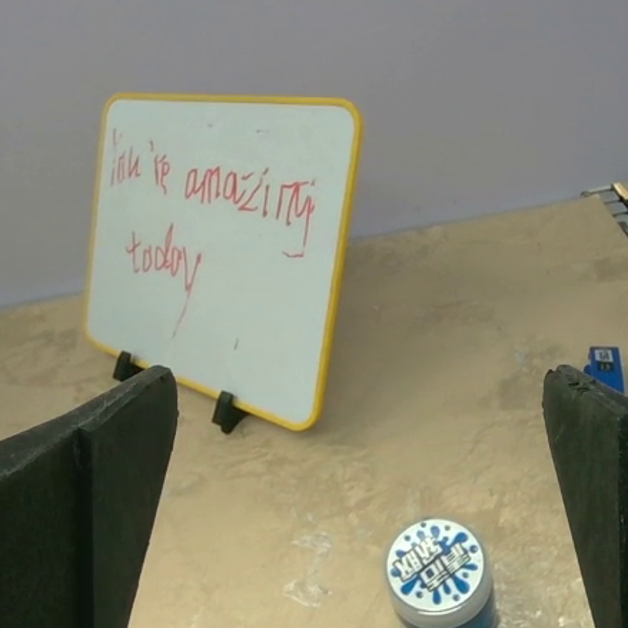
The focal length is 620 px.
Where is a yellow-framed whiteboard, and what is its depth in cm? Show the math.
Position in the image: (226, 178)
Opposite edges: (201, 392), (234, 96)
Size in the image = √((234 − 201)² + (392 − 96)²) = 298 px
Actual size ≈ 27.7 cm
Depth = focal length × actual size ÷ size in the image = 620 × 27.7 ÷ 298 = 57.6 cm
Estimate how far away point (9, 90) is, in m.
0.70
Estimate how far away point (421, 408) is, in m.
0.56
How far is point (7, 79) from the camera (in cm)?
69.0
